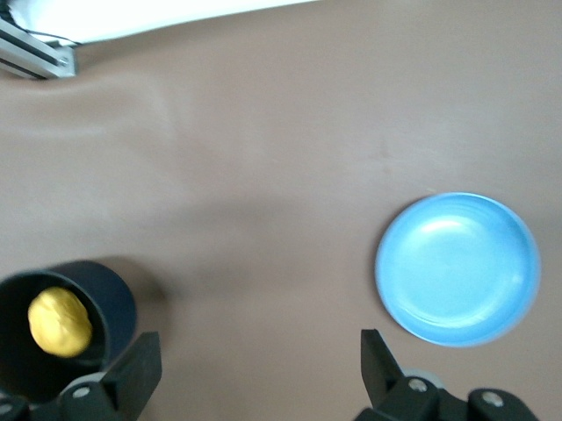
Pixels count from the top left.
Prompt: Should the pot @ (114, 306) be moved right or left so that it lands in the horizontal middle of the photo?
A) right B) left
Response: A)

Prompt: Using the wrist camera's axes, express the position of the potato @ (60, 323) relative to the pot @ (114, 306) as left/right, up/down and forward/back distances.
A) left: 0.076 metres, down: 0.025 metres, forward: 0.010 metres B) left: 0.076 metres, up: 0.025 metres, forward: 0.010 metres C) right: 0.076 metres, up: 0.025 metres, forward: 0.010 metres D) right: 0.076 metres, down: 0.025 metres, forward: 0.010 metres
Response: A)

